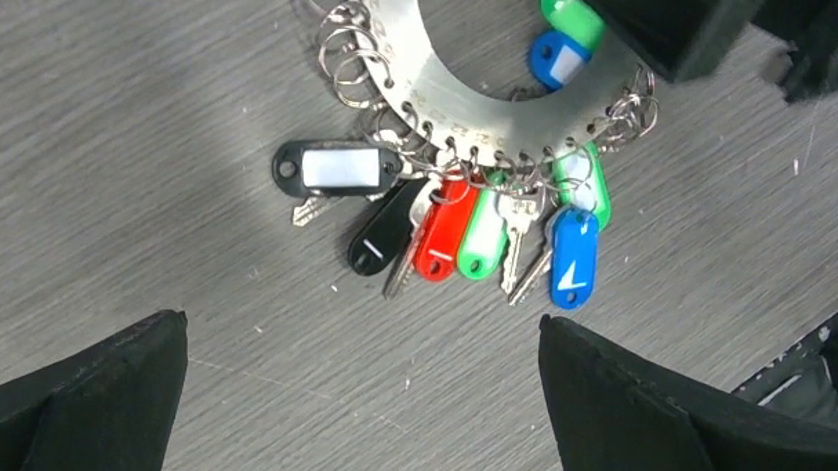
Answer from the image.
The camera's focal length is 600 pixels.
Prompt: The black-tagged key at x=325, y=167 stays put; if you carried the blue tag at x=576, y=225 there, would you move it right or left across the image?
Response: left

Prompt: Horizontally, relative to the blue tag at x=576, y=225, is the metal key at x=402, y=271 left or right in the picture?
Response: left

Prompt: To drag the black-tagged key at x=325, y=167 across to the metal key at x=402, y=271, does it go up or down in the image?
Response: down

